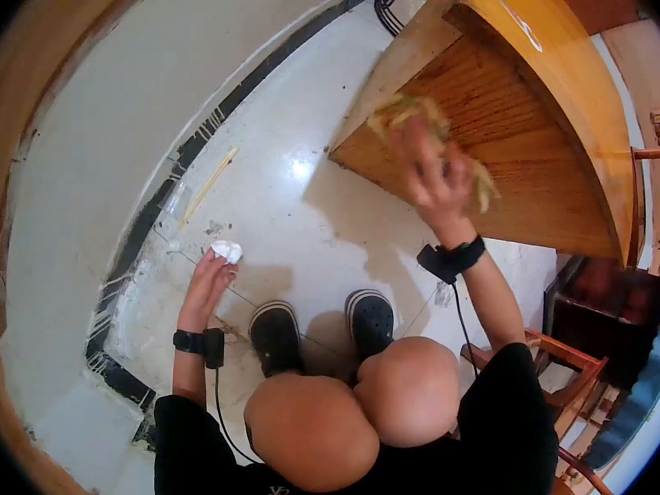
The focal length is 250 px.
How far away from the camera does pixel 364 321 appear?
1.844ft

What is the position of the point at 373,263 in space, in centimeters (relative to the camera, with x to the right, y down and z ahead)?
(10.4, 3.9, 60.5)

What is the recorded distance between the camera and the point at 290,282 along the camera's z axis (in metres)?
0.571

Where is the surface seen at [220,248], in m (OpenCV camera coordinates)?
(-0.179, 0.003, 0.388)

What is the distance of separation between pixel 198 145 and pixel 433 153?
0.474 m

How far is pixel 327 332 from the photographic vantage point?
0.584m

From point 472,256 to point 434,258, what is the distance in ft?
0.187

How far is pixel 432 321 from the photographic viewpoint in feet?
2.213

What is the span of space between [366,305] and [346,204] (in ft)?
0.765

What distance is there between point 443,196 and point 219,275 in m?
0.388

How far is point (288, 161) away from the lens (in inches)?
20.84

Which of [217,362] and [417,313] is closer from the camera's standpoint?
[217,362]

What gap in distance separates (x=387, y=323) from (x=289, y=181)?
0.398 metres

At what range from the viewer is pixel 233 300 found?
0.551 metres

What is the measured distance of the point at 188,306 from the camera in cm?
37.3

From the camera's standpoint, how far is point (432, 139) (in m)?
0.212

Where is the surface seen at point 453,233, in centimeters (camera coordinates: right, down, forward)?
(16.2, -1.8, 30.6)

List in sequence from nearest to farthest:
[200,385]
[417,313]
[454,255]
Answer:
[454,255] → [200,385] → [417,313]

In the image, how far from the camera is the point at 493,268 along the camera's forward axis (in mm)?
307

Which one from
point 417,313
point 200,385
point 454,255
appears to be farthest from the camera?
point 417,313

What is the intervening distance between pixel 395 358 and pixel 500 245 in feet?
2.550
